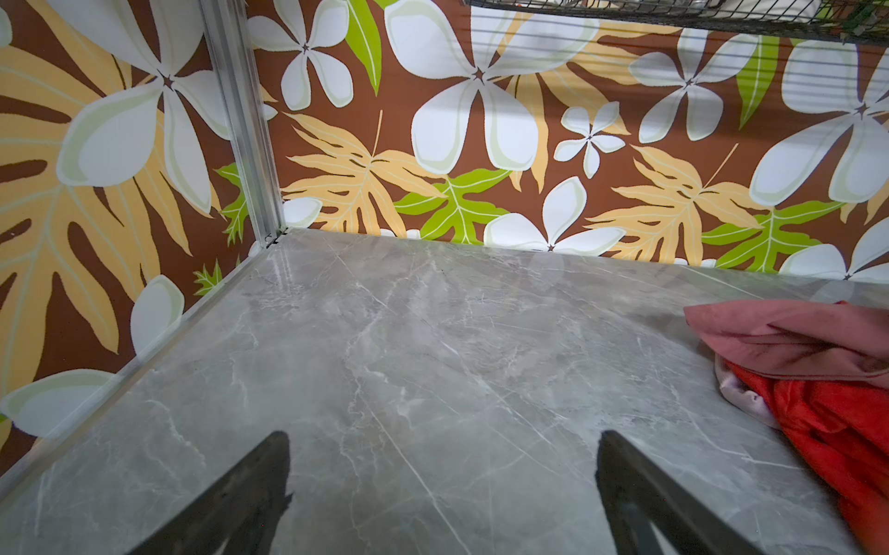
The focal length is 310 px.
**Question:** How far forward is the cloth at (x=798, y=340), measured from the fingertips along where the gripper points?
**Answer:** The cloth at (x=798, y=340) is 14.7 centimeters ahead.

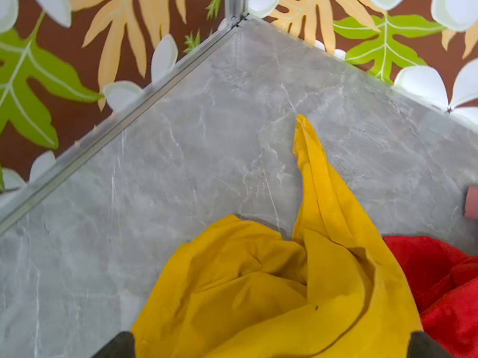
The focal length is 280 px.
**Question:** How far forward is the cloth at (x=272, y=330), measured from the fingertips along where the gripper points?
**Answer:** The cloth at (x=272, y=330) is 6.2 centimeters ahead.

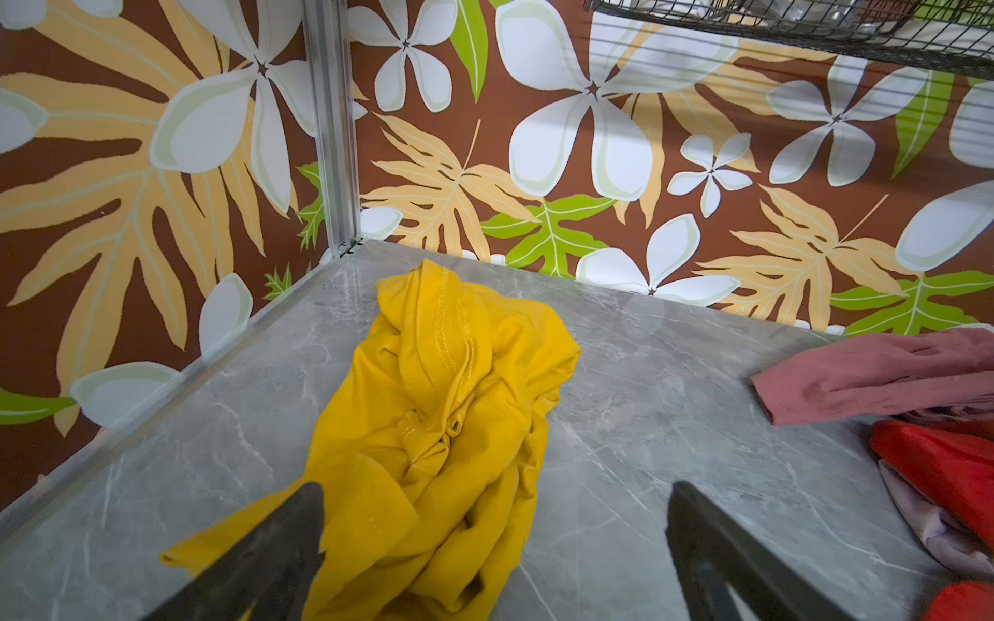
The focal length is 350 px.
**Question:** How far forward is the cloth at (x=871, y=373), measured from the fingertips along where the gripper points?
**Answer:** The cloth at (x=871, y=373) is 21.2 centimeters ahead.

